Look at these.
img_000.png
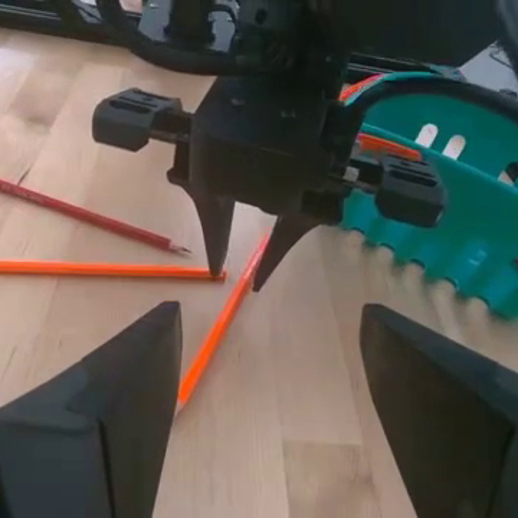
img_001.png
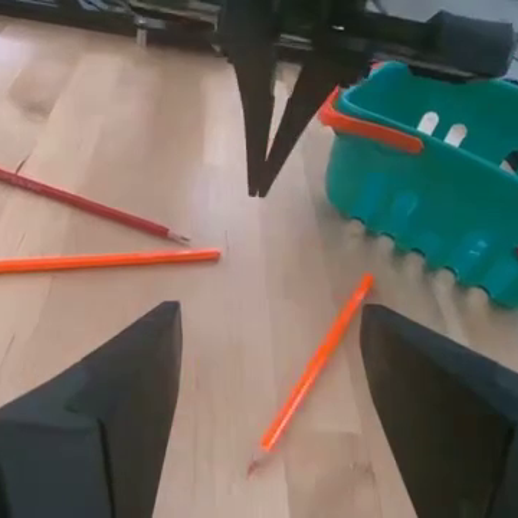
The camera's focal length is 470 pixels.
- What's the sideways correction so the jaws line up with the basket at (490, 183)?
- right by 15.0 cm
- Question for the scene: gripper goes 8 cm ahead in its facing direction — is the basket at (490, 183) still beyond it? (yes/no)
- yes
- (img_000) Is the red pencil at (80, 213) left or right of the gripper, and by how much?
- left by 11.7 cm
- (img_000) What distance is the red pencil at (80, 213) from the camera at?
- approx. 34.7 cm
